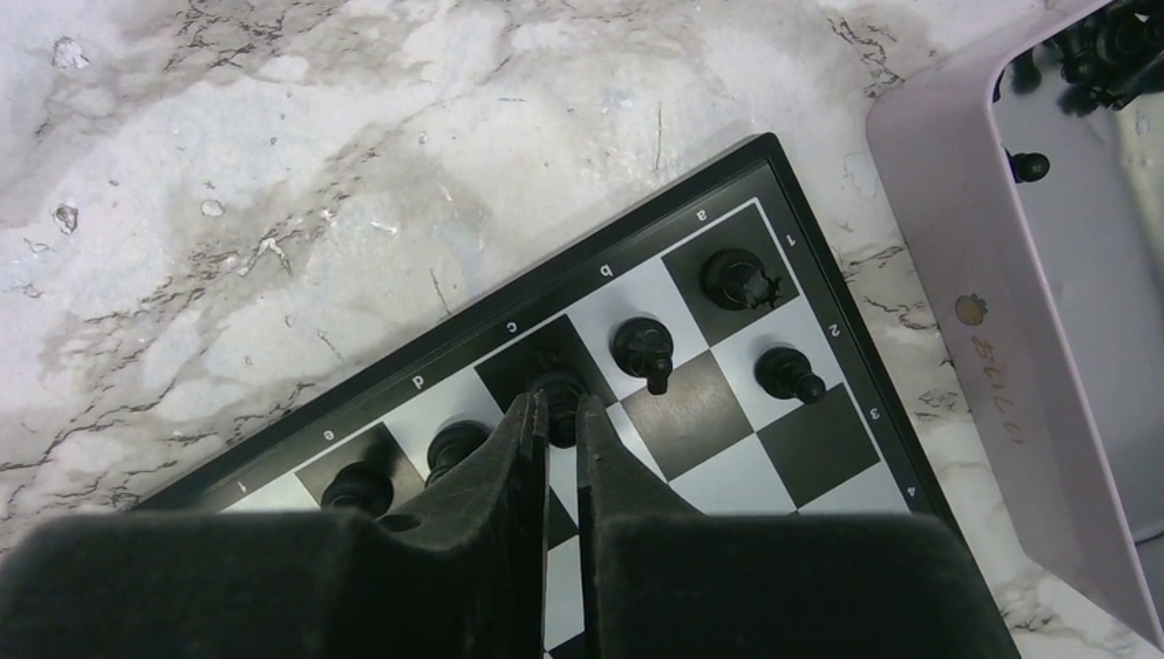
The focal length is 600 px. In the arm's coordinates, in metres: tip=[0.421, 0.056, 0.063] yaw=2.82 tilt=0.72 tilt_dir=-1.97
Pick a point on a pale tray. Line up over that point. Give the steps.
Pale tray: pixel (1043, 343)
Spot straight below the gripper: (561, 382)
Error right in the image ≈ 0.128 m
Error up in the image ≈ 0.013 m
Image right, in the arm's axes = (cos(yaw), sin(yaw)) = (cos(2.82), sin(2.82)) = (-0.949, 0.316)
Image up, in the arm's axes = (-sin(yaw), cos(yaw)) = (-0.316, -0.949)
Move = error right × image right + error up × image up = 0.128 × (-0.949, 0.316) + 0.013 × (-0.316, -0.949) = (-0.126, 0.028) m
Target = tip + move = (0.421, 0.056) + (-0.126, 0.028) = (0.295, 0.084) m
Length of the move = √((-0.126)² + 0.028²) = 0.129 m
Lined up before the move (within 0.02 m)? 0.129 ≥ 0.02, so no
